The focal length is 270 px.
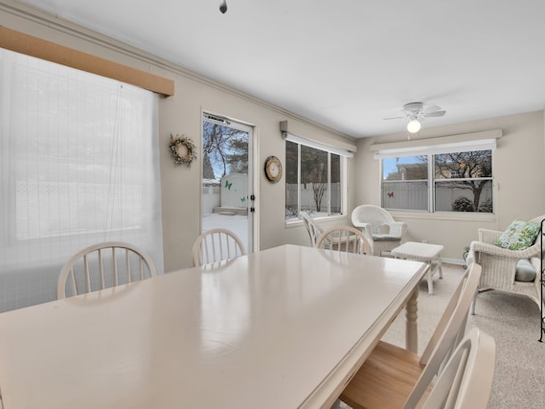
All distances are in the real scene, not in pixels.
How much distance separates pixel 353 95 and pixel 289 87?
828mm

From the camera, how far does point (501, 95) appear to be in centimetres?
330

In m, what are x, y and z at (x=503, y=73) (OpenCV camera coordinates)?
(2.32, -1.32, 2.70)

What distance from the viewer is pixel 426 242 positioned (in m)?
4.91

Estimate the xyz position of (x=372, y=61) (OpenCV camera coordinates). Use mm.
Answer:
(920, -1314, 2507)

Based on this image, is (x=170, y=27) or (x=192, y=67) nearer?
(x=170, y=27)

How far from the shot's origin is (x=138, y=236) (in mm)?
2216

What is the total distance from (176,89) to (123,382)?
2.56 meters

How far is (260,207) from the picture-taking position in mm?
3531

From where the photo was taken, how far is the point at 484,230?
11.4ft

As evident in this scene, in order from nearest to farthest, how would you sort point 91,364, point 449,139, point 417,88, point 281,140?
point 91,364 → point 417,88 → point 281,140 → point 449,139

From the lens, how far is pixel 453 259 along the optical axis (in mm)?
4631

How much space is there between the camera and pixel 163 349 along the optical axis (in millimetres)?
721

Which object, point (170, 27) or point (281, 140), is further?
point (281, 140)

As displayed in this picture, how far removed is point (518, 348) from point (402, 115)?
10.4ft

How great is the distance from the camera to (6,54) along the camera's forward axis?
64.7 inches

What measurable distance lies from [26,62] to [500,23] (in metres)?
3.17

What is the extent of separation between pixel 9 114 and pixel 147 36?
109cm

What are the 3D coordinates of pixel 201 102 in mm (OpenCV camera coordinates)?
(-718, -1045, 2824)

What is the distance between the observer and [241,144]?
3.43 m

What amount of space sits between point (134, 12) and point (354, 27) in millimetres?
1544

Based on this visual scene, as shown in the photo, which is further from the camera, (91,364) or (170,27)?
(170,27)

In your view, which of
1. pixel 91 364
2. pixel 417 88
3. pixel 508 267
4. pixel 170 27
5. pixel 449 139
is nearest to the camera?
pixel 91 364
